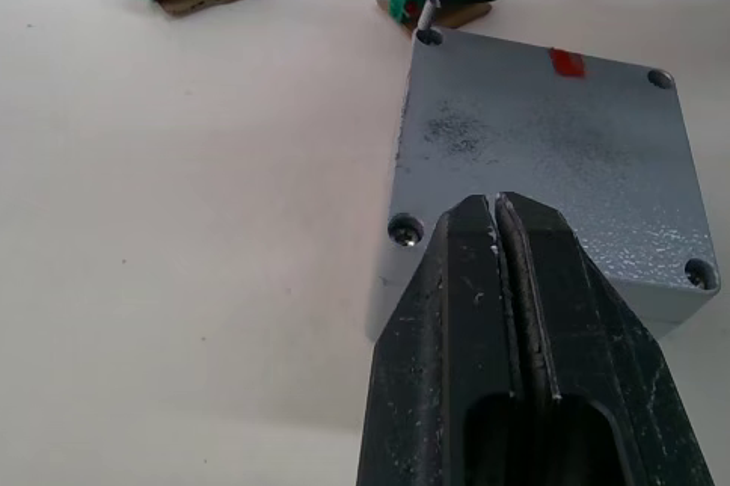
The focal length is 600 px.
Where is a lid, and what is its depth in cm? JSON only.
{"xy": [549, 168], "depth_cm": 14.0}
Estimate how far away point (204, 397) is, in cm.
13.8
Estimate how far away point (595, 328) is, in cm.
6.3
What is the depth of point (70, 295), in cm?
14.7
